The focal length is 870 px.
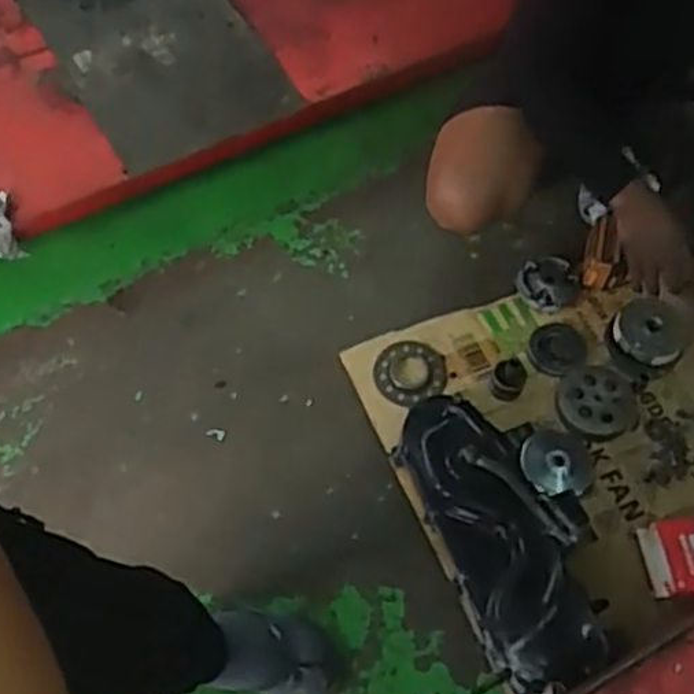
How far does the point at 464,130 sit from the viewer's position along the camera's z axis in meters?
1.324

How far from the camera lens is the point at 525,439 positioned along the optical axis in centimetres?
138.0

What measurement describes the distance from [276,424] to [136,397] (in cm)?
23.7

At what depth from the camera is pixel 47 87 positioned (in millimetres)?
1568

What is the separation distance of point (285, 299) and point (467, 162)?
0.394 m

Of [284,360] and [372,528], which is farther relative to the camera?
[284,360]

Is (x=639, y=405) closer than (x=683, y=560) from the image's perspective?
No

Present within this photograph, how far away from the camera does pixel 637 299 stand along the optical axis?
55.59 inches

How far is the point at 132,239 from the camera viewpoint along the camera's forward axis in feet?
5.200

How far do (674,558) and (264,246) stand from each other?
2.792ft

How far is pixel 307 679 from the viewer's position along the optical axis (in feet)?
3.850

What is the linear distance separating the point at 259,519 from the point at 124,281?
504 millimetres

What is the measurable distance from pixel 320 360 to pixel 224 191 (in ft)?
1.422

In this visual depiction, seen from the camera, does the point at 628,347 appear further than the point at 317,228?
No

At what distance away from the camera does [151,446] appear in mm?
1389

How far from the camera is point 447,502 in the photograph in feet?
4.174

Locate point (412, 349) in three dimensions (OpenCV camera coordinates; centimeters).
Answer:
(10.8, 0.3, 144.3)

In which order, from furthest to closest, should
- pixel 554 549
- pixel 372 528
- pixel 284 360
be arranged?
pixel 284 360, pixel 372 528, pixel 554 549

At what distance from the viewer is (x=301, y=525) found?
1318 mm

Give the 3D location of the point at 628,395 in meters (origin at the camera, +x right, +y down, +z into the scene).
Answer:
(0.454, 0.078, 1.412)

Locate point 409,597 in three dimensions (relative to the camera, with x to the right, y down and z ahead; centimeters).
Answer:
(8.9, 35.6, 125.2)

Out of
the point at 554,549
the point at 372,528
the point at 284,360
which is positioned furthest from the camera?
the point at 284,360

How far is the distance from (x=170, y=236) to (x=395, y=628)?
80.5 centimetres
